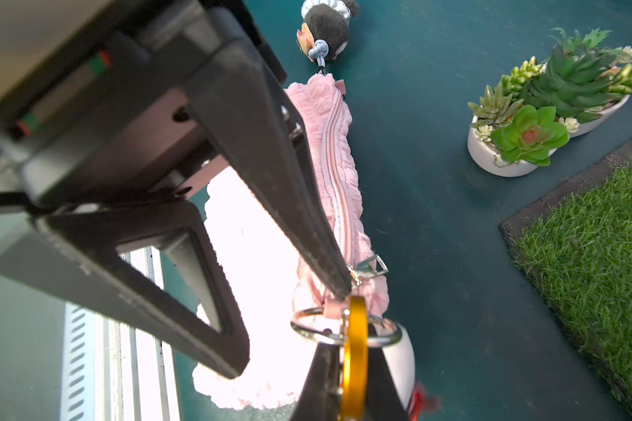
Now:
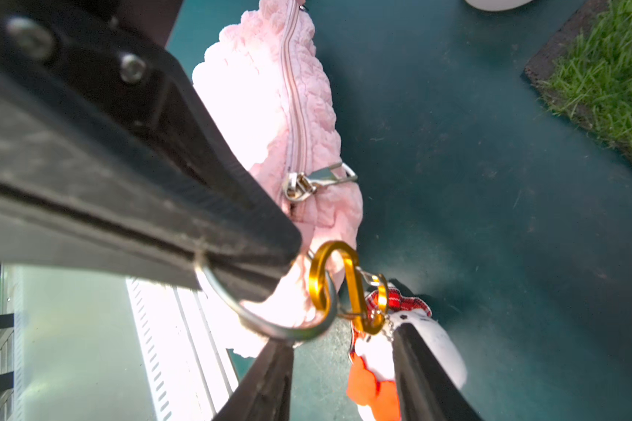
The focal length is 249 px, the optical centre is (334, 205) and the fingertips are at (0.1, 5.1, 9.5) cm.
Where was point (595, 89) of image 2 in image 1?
[544, 260]
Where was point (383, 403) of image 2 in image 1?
out of view
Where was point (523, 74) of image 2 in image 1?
[500, 227]
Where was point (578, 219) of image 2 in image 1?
[520, 353]
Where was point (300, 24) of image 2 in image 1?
[342, 115]
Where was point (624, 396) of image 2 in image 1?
out of view
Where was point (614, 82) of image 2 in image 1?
[556, 260]
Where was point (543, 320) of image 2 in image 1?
out of view
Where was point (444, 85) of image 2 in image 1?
[443, 209]
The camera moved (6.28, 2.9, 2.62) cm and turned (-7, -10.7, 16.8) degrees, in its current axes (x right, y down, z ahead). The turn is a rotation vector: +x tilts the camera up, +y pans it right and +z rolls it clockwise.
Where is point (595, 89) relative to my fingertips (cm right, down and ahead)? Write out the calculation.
Same point in image 1: (544, 260)
Lens distortion: small, but non-square pixels can throw off triangulation
Depth ≈ 16.5 cm
Right of the camera ≈ 17.4 cm
Down from the camera ≈ -7.1 cm
Offset = (right, down, depth) − fingertips = (17.4, -7.1, 16.5) − (0.1, 5.1, 9.5) = (17.3, -12.2, 7.0) cm
Would closing now pinch that exact spot? no
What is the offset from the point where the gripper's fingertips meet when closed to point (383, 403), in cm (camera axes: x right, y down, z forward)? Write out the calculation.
Same point in image 1: out of view, so can't triangulate
Depth ≈ 13.0 cm
Right of the camera ≈ 2.5 cm
Down from the camera ≈ 9.7 cm
Offset = (right, down, depth) − fingertips = (2.5, 9.7, 13.0) − (0.1, 5.1, 9.5) = (2.4, 4.6, 3.5) cm
Would closing now pinch that exact spot? no
